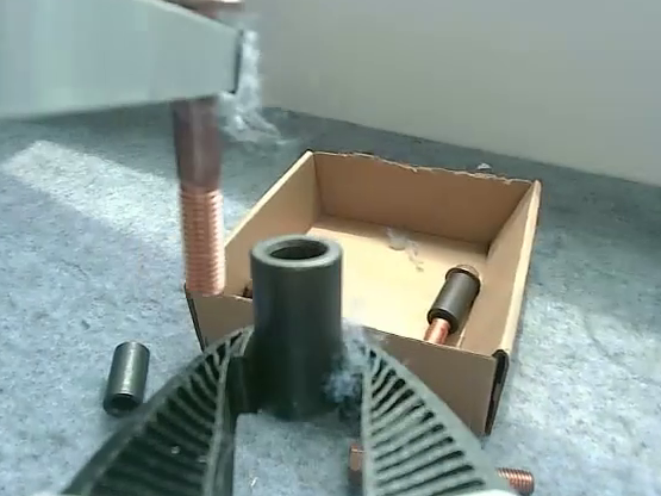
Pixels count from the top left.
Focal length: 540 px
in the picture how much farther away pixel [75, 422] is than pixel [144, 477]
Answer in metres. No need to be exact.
0.18 metres.

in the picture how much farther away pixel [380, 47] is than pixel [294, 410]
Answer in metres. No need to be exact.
0.37 metres.

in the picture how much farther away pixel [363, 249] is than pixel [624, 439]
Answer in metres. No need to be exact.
0.12 metres.

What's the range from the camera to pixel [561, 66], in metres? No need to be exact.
0.41 metres.

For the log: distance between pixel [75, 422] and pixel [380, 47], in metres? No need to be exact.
0.38 metres.

